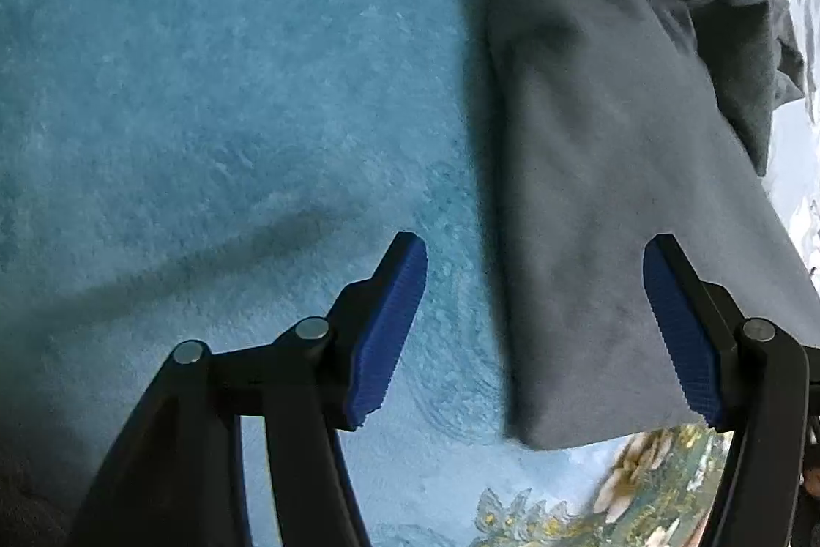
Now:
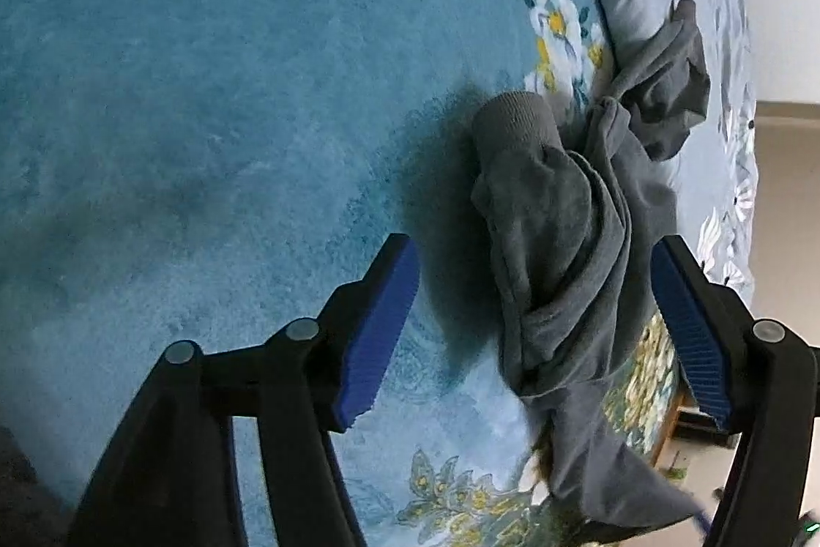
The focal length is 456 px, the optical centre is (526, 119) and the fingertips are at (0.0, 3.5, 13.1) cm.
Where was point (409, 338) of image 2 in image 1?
[478, 377]
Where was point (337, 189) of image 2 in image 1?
[383, 217]
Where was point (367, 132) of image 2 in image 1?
[420, 144]
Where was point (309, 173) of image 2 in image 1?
[345, 201]
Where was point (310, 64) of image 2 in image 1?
[340, 67]
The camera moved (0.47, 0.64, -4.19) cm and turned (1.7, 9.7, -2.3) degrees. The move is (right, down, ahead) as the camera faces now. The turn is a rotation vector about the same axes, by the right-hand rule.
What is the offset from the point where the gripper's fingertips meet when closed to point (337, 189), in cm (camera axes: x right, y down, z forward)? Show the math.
Match in image 1: (383, 217)
Lens distortion: too large to triangulate
Depth: about 18.0 cm
Right of the camera: about -8.0 cm
Down from the camera: about 3.0 cm
Offset = (right, down, depth) - fingertips = (-8.0, 3.0, 18.0) - (0.0, 3.5, 13.1) = (-8.0, -0.5, 4.9) cm
Between the fingers? no
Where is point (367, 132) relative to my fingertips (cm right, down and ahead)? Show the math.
Match in image 1: (420, 144)
Lens distortion: too large to triangulate
Depth: about 19.3 cm
Right of the camera: about -7.0 cm
Down from the camera: about 0.6 cm
Offset = (right, down, depth) - fingertips = (-7.0, 0.6, 19.3) - (0.0, 3.5, 13.1) = (-7.0, -2.9, 6.2) cm
Between the fingers? no
